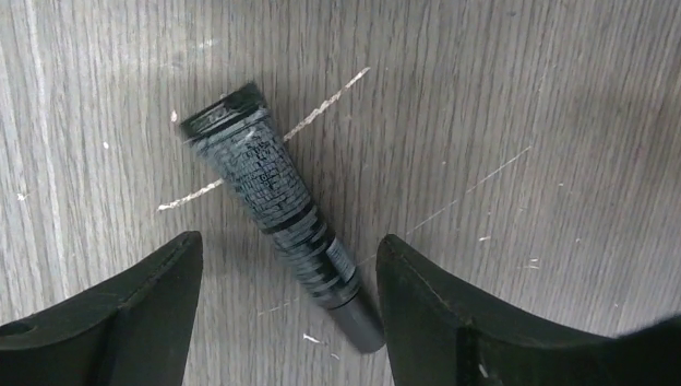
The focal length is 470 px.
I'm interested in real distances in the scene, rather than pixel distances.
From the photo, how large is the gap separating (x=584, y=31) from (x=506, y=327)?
115mm

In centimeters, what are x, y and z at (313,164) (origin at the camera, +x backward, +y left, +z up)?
(-15.2, 0.9, 0.9)

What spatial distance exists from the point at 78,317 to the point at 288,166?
7.7 centimetres

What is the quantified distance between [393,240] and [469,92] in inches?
2.15

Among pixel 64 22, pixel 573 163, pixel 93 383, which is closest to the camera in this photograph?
pixel 93 383

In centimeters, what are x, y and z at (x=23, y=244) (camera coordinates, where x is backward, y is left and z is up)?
(-14.5, 10.4, -1.7)

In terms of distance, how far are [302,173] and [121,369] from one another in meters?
0.087

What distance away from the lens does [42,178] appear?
139 mm

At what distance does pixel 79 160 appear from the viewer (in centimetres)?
13.9

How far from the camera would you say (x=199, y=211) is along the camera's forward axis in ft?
0.496

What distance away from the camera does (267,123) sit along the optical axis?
13.7cm

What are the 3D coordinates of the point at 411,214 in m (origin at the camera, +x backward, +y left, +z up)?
(-0.164, -0.024, -0.007)

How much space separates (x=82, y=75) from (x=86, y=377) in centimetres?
9.9

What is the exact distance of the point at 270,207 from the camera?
14.1 centimetres

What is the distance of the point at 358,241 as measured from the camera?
16.4 centimetres

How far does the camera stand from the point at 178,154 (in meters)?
0.144

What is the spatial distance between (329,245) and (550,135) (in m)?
0.082

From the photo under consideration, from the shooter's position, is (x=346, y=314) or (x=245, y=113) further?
(x=346, y=314)

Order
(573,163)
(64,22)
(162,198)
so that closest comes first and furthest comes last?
(64,22) → (162,198) → (573,163)

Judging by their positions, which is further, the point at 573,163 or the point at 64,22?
the point at 573,163

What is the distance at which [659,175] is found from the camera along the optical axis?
175mm

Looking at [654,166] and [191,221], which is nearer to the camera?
[191,221]

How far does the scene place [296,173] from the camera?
0.480 ft
